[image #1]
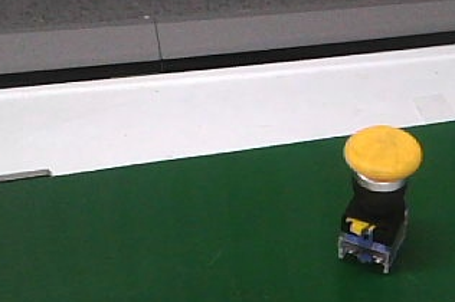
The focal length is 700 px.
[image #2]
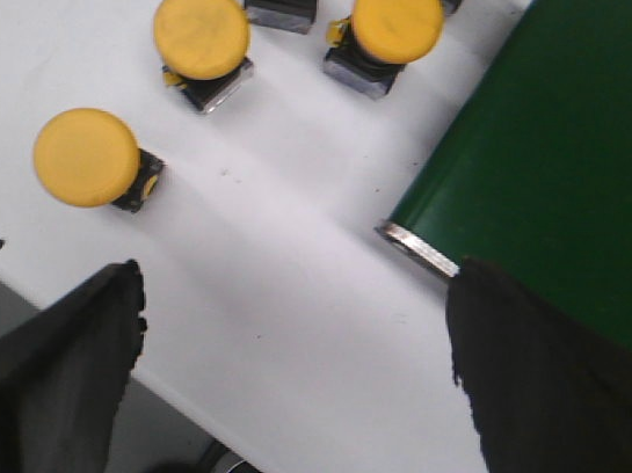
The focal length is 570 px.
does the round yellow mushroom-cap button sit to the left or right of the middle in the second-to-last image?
right
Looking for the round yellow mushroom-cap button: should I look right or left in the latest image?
left
